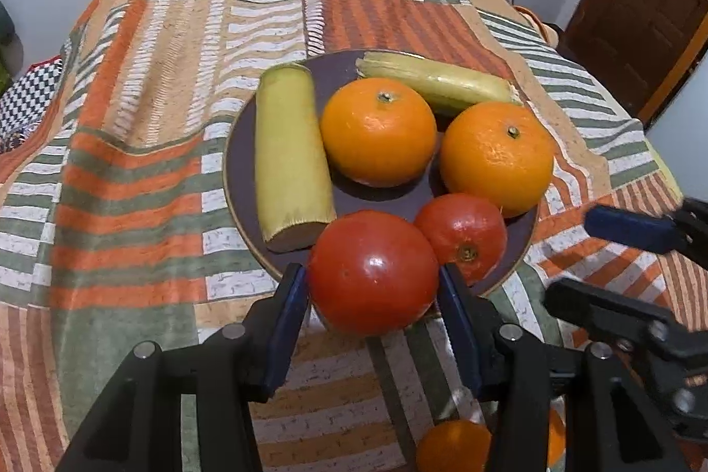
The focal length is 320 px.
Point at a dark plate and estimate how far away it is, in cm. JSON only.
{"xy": [332, 70], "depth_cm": 21.4}
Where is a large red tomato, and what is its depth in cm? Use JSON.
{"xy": [372, 267], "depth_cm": 9.9}
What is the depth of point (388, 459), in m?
0.10
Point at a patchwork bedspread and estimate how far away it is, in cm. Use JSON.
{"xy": [157, 251], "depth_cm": 14.4}
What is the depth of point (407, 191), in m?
0.18
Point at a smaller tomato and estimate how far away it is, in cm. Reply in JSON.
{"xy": [464, 228], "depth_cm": 12.9}
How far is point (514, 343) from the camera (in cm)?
6.8
